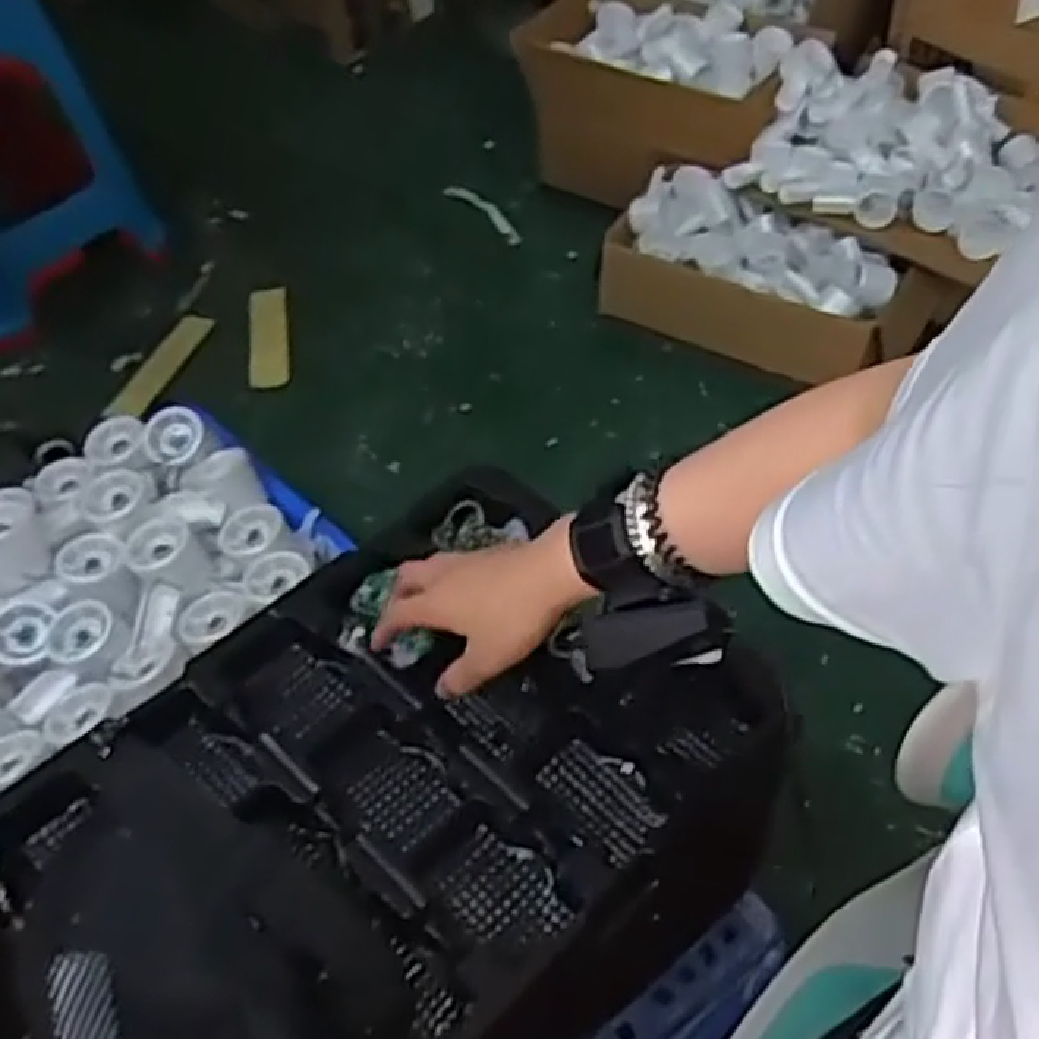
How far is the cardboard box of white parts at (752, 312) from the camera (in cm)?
157.1
